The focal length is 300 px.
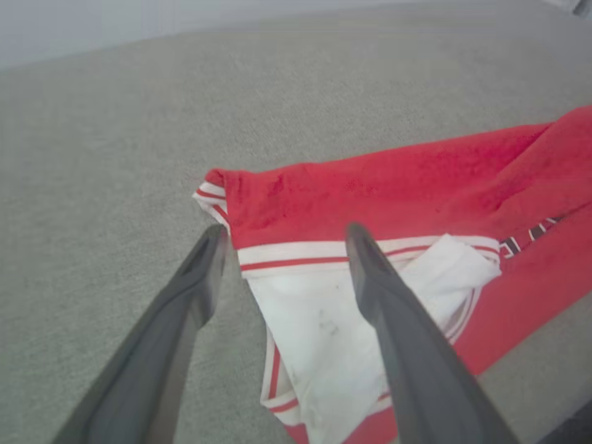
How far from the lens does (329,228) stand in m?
0.207

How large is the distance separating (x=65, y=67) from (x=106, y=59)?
0.044 metres

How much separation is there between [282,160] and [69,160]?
0.173m

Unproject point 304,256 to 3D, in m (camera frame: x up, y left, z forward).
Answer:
(-0.022, -0.006, 0.194)

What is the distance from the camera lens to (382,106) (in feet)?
0.944

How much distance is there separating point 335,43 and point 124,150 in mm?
265

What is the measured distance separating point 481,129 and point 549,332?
0.182 meters

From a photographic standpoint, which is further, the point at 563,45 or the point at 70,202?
the point at 563,45

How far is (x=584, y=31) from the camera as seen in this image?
1.419 ft

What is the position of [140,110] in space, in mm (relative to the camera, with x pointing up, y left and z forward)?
(104, 143, 274)

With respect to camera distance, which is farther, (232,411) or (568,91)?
(568,91)

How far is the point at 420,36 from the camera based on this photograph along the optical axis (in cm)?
36.9

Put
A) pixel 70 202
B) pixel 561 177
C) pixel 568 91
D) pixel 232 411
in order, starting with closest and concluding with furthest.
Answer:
pixel 232 411 → pixel 70 202 → pixel 561 177 → pixel 568 91

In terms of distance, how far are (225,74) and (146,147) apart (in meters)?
0.120

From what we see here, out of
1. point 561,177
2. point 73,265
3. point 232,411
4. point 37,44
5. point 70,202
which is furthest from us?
point 37,44

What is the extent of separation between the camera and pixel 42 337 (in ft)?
0.570

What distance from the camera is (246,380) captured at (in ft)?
0.572

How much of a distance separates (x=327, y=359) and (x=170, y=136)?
21.4 cm

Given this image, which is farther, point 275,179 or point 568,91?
point 568,91

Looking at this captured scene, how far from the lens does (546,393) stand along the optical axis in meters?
0.199

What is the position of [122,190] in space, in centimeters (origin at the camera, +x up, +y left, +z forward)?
(2.4, 13.0, 22.5)

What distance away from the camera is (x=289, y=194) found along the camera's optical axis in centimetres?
21.4

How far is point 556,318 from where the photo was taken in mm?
216
